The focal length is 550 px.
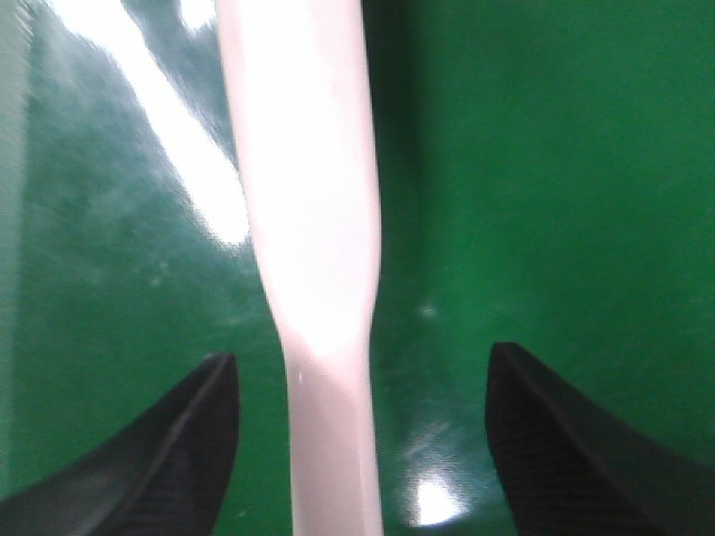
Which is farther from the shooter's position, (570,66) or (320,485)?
(570,66)

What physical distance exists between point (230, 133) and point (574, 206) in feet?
0.44

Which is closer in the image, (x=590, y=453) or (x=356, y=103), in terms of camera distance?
(x=590, y=453)

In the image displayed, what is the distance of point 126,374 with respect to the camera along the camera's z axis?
22.1 cm

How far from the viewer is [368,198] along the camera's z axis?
0.16 meters

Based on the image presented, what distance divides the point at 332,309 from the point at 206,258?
0.293 feet

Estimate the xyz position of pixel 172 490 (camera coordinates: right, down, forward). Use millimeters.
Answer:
(-27, 35, 82)

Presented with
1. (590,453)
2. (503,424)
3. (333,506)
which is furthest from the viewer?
(333,506)

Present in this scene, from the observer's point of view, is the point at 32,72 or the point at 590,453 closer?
the point at 590,453

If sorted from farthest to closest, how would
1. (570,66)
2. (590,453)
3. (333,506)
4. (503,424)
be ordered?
(570,66) > (333,506) > (503,424) > (590,453)

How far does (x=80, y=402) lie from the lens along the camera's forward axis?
0.729ft

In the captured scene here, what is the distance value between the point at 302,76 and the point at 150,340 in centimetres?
12.6

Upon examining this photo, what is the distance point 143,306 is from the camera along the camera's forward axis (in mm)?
219

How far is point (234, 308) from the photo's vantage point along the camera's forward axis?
0.715 feet

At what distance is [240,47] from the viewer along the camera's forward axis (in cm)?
15.7

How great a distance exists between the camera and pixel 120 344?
0.722ft

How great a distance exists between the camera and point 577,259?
0.693 ft

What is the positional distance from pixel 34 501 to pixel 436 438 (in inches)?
6.85

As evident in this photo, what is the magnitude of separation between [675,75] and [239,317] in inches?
7.40

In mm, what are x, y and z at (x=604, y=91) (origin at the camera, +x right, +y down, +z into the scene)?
(91, -59, 206)

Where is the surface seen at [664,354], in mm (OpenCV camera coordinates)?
(118, 40, 214)

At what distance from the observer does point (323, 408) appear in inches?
5.54
